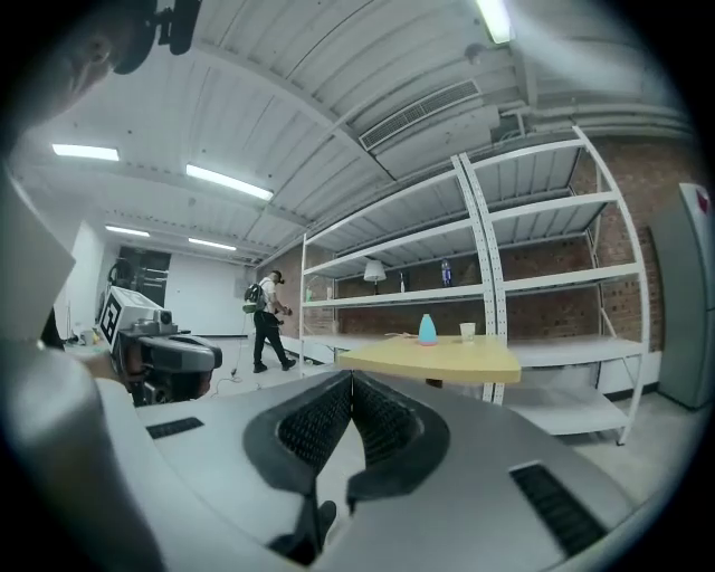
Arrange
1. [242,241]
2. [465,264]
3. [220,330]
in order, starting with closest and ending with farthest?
[465,264] < [242,241] < [220,330]

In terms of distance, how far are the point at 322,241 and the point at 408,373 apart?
1.971 metres

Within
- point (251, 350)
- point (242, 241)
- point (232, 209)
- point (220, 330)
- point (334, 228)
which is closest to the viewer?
point (334, 228)

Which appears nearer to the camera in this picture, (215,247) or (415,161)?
(415,161)

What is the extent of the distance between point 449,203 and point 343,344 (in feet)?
5.368

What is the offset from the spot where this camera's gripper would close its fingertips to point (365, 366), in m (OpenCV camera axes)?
(0.052, 0.219, 0.439)

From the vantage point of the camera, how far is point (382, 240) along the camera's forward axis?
2.101 m

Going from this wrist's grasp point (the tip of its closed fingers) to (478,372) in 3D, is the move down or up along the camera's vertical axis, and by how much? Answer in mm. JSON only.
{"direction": "down", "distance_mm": 164}

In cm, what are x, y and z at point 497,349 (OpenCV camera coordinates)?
(53.9, 23.0, 49.5)

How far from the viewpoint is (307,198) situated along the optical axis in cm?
270.6

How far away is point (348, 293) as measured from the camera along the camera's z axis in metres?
2.454

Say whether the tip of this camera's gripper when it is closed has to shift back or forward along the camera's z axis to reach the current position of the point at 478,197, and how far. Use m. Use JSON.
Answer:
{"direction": "forward", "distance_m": 0.744}

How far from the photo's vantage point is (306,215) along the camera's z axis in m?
3.220

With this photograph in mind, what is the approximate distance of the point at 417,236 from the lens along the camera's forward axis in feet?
3.717

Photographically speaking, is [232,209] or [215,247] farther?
[215,247]

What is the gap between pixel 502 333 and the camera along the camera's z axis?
72.0 centimetres

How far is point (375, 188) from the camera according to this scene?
6.956ft

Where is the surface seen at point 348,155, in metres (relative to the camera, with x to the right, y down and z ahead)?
(-0.062, -1.706, 1.869)

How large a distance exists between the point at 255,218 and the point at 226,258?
2.545m

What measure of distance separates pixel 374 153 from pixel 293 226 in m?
2.566

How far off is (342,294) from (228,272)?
4773mm

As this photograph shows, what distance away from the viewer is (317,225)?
3.087m

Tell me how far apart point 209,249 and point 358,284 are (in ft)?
15.985

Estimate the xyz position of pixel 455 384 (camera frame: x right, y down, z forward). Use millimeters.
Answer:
(948, 903, 1299)

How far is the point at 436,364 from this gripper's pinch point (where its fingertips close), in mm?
458

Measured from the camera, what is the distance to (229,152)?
1.517m

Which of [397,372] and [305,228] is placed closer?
[397,372]
